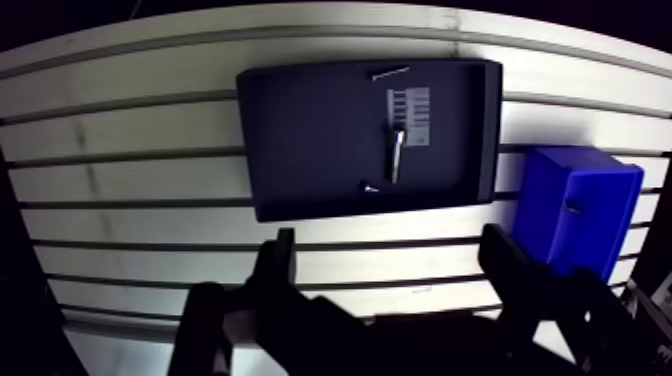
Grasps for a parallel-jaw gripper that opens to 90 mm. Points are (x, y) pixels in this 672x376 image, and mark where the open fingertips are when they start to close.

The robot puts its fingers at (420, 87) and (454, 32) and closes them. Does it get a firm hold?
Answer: Yes

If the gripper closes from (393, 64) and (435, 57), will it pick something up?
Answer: No

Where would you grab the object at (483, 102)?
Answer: [[374, 178], [379, 226]]

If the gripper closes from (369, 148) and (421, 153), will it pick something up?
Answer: Yes

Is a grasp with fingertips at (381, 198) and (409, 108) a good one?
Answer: No

